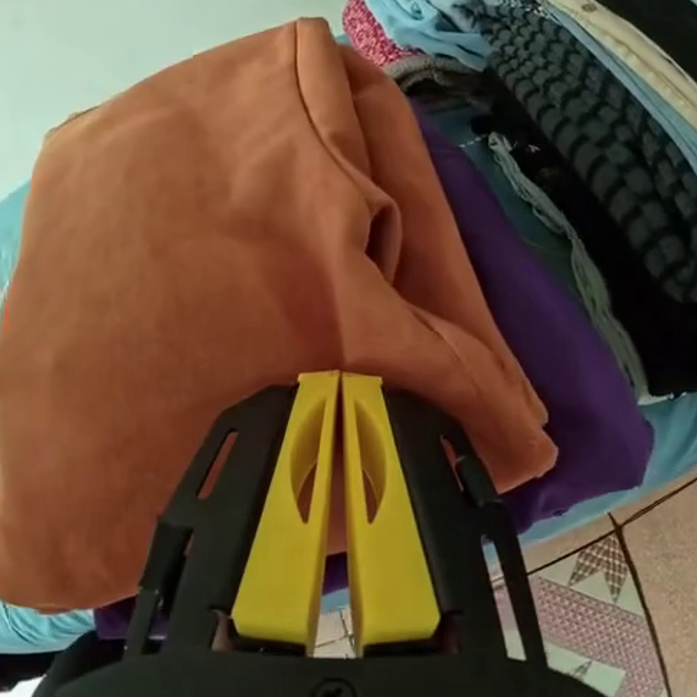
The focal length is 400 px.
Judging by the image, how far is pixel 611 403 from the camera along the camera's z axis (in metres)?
0.175

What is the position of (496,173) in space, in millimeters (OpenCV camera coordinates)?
(184, -220, 467)

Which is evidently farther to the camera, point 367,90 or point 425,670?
point 367,90

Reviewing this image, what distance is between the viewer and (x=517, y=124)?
0.367m

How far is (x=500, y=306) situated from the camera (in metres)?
0.218

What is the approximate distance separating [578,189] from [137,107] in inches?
13.43

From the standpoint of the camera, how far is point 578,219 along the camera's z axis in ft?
1.120

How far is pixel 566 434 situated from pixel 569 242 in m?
0.310

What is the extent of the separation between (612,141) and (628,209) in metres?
0.052

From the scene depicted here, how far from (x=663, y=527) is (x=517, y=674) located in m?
0.991

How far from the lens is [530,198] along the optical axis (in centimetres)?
42.1

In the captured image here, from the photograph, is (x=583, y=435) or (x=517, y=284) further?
(x=517, y=284)

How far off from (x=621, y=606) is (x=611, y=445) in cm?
82.7

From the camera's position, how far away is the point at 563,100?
274 mm

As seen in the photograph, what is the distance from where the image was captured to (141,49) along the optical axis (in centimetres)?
83.6

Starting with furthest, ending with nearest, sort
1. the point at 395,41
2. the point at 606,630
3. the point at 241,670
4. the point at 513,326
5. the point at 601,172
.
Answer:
the point at 606,630 > the point at 395,41 > the point at 601,172 > the point at 513,326 > the point at 241,670

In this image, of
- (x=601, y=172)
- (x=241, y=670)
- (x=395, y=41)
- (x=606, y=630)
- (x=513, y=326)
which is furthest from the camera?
(x=606, y=630)

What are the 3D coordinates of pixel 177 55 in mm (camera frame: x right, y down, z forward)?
(-450, -811, 891)

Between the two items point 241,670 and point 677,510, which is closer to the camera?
point 241,670

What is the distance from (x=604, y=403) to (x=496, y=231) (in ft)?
0.405

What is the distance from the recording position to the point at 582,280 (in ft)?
1.219

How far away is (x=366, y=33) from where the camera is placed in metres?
0.517

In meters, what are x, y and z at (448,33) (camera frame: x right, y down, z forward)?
(0.126, -0.392, 0.414)
